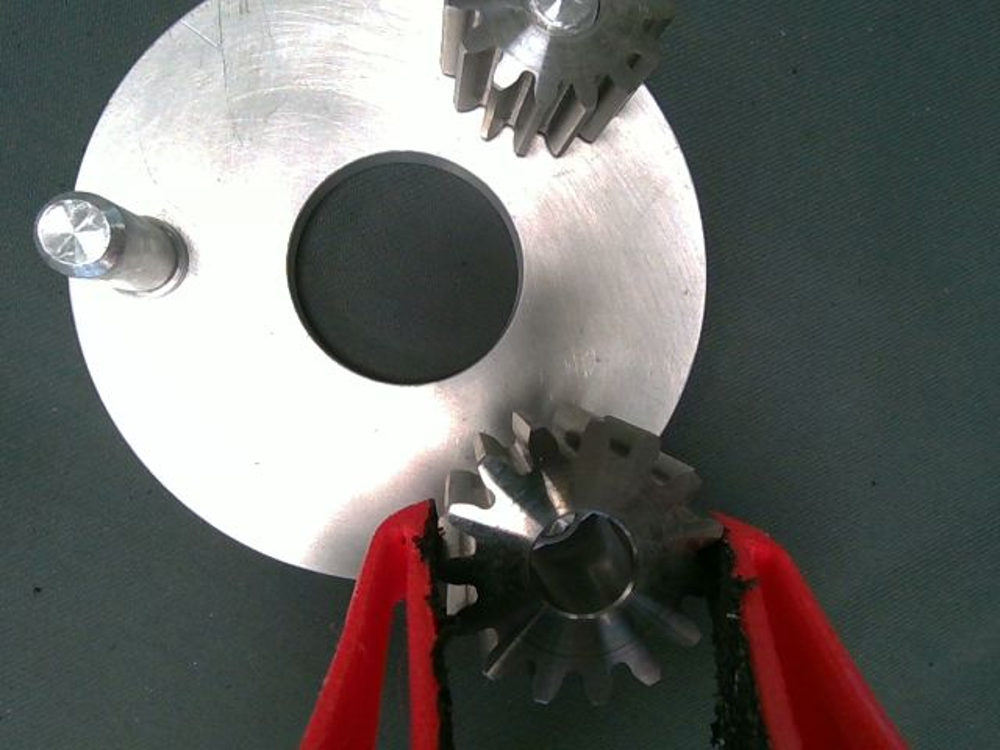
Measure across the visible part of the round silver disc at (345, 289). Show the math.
True size ≈ 13.4 cm
Opposite edges: (72, 289), (703, 289)
Size in the image = 703 - 72 = 631 px
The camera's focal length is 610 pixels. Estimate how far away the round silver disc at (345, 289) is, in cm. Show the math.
Depth = focal length × true size / size in the image = 610 × 13.4 / 631 = 13.0 cm
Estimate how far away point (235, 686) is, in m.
0.13
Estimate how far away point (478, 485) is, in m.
0.10
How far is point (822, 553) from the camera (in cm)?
15.3
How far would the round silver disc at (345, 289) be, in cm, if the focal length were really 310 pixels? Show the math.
Depth = focal length × true size / size in the image = 310 × 13.4 / 631 = 6.6 cm
